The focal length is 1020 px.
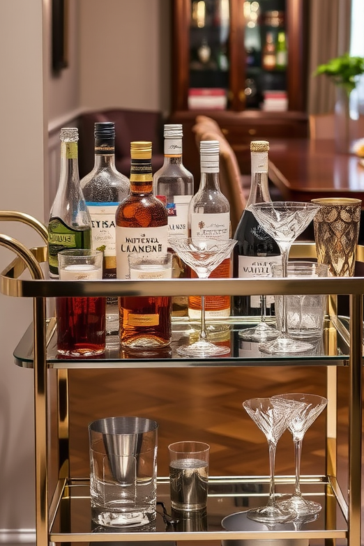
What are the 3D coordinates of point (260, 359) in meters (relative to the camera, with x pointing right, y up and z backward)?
(0.14, -0.15, -1.79)

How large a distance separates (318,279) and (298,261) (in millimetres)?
623

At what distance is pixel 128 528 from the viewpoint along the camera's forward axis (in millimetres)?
1965

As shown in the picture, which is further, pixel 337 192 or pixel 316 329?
pixel 337 192

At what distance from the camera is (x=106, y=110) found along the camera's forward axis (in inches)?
303

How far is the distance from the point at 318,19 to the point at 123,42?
5.03 ft

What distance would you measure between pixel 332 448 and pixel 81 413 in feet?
5.20

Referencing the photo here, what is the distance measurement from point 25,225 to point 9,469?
55 cm

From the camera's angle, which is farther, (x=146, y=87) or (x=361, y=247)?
(x=146, y=87)

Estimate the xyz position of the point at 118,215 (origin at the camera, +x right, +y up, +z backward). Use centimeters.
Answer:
(-11, 10, -181)

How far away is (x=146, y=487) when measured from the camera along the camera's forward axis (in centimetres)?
201

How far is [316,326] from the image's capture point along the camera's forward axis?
6.39 ft

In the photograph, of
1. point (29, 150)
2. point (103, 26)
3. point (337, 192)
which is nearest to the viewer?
point (29, 150)

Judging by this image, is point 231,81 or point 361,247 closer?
point 361,247

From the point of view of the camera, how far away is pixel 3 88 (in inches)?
85.5

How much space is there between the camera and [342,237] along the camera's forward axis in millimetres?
1855

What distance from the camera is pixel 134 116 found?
7640 mm

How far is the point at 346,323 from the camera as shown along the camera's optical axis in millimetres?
2070

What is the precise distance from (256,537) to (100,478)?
33 centimetres

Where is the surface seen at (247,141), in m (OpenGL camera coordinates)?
(0.48, 0.98, -7.54)

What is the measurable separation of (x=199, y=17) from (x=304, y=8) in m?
0.80

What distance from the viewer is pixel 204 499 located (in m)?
2.08

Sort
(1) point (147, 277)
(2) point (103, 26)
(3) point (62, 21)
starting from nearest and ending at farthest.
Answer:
(1) point (147, 277) < (3) point (62, 21) < (2) point (103, 26)
